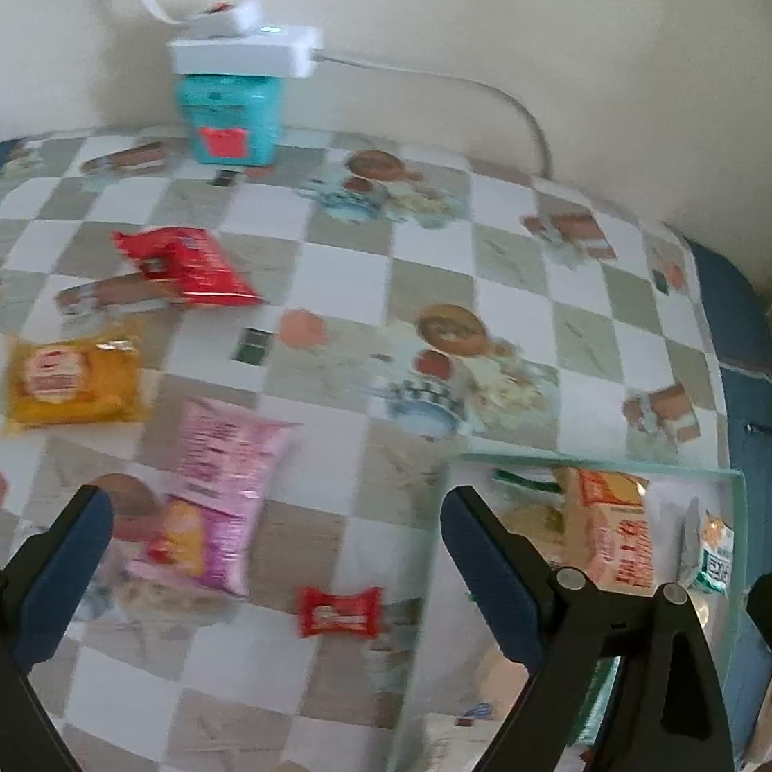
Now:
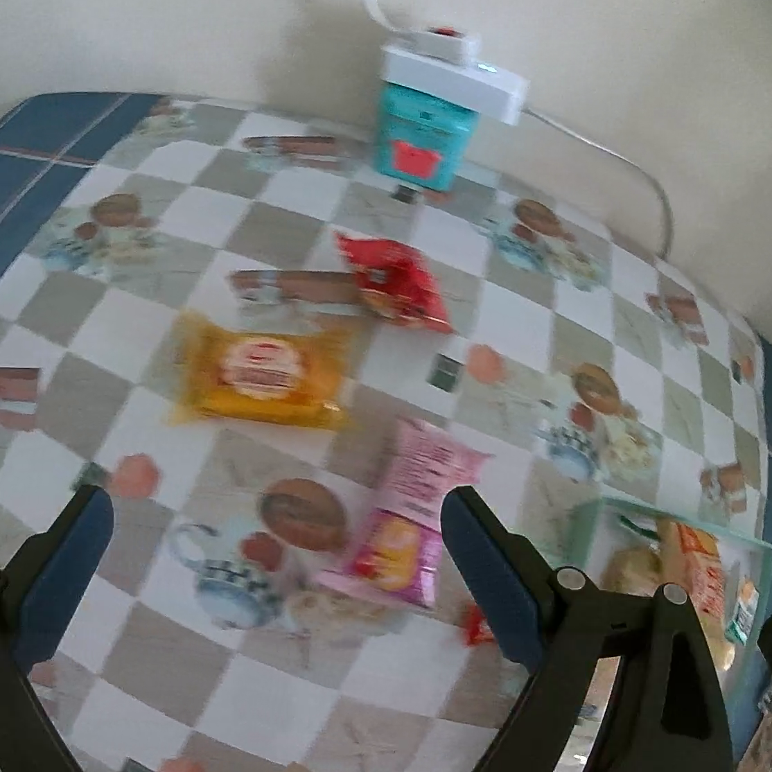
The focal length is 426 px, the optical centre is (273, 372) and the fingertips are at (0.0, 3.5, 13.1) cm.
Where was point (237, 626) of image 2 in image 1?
[78, 619]
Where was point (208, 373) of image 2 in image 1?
[16, 387]
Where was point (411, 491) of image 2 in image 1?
[191, 472]
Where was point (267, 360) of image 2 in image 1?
[54, 366]
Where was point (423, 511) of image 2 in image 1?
[205, 492]
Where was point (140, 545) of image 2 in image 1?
out of view
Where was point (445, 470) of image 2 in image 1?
[226, 446]
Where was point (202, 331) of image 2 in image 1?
[13, 351]
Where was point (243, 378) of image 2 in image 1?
[39, 386]
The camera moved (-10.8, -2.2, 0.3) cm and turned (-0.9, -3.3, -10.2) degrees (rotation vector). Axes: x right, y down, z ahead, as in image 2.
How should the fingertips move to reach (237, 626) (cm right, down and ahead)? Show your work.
Same point in image 1: (78, 619)
Lens distortion: too large to triangulate
Depth ≈ 21.0 cm
Right of the camera ≈ -2.1 cm
Down from the camera ≈ 14.4 cm
Offset = (right, down, depth) − fingertips = (-2.1, 14.4, 21.0) − (0.0, 3.5, 13.1) = (-2.1, 10.9, 7.9) cm
Between the fingers? no
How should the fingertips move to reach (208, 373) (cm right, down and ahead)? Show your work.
Same point in image 1: (16, 387)
Lens distortion: too large to triangulate
Depth ≈ 23.2 cm
Right of the camera = (x − centre x) × depth / focal length = (208 − 273) × 23.2 / 426 = -3.5 cm
Down from the camera = (y − centre y) × depth / focal length = (373 − 372) × 23.2 / 426 = 0.1 cm
Offset = (right, down, depth) − fingertips = (-3.5, 0.1, 23.2) − (0.0, 3.5, 13.1) = (-3.5, -3.4, 10.1) cm
Between the fingers? no
